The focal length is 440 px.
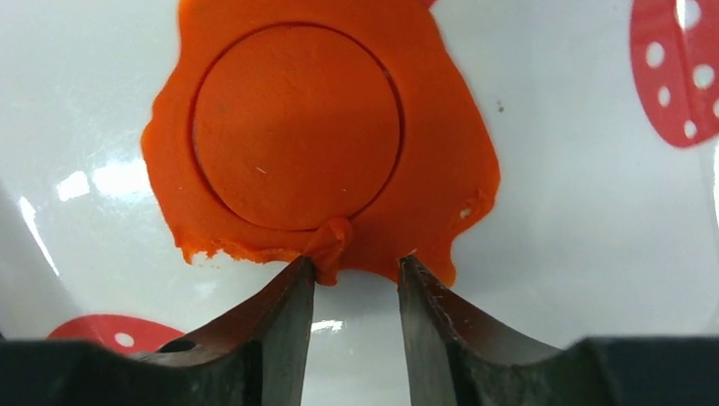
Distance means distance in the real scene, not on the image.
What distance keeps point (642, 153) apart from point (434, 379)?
0.436 feet

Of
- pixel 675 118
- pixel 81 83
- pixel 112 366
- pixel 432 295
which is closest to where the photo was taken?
pixel 112 366

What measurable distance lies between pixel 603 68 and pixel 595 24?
15 mm

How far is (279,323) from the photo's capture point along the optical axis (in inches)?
3.49

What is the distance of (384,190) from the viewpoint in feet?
0.48

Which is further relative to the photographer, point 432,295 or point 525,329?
point 525,329

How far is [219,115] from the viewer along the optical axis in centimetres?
13.6

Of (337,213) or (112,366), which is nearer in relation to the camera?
(112,366)

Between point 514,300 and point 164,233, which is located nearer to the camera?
point 164,233

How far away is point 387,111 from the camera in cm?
14.1

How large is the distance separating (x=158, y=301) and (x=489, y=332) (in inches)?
4.51

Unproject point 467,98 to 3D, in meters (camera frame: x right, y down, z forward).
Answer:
(0.036, -0.034, 0.145)

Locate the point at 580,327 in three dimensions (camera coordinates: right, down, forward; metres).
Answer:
(0.088, 0.050, 0.172)

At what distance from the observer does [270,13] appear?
131mm

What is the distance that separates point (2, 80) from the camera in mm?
128

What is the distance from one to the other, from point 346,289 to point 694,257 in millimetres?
140

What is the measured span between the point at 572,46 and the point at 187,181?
135 mm

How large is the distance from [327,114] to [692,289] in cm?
16.3

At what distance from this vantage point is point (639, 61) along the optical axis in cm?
15.1

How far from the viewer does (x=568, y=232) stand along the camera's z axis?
162 mm

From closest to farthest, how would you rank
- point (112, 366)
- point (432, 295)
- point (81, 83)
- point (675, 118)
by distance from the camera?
1. point (112, 366)
2. point (432, 295)
3. point (81, 83)
4. point (675, 118)

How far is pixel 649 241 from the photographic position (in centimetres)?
16.8

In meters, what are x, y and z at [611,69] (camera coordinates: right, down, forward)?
(0.087, -0.046, 0.151)
